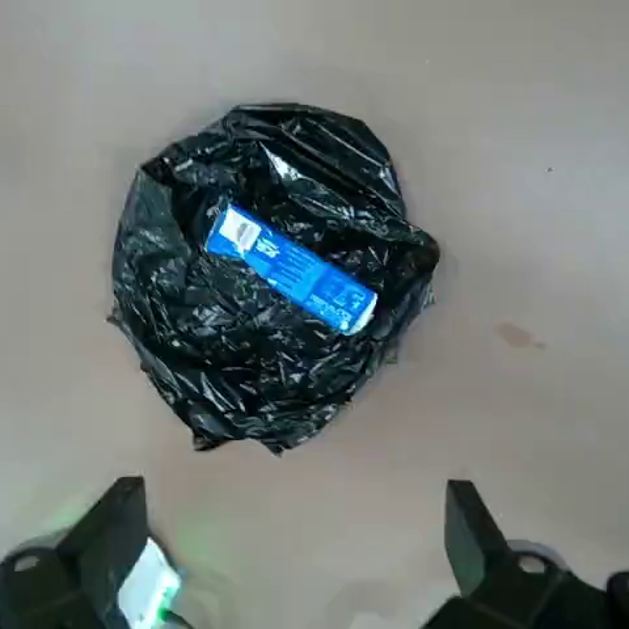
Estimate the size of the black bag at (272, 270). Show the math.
Physical span ≈ 33.1 cm
Opposite edges: (141, 356), (399, 188)
Span in the image = √((399 - 141)² + (356 - 188)²) = 308 px
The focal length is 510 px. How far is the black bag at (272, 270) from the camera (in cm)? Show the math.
Depth = focal length × physical span / span in the image = 510 × 33.1 / 308 = 54.8 cm
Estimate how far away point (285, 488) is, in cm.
68.9
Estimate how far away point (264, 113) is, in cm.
49.3
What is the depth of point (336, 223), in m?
0.508
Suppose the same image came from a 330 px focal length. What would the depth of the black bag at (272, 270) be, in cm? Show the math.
Depth = focal length × physical span / span in the image = 330 × 33.1 / 308 = 35.5 cm
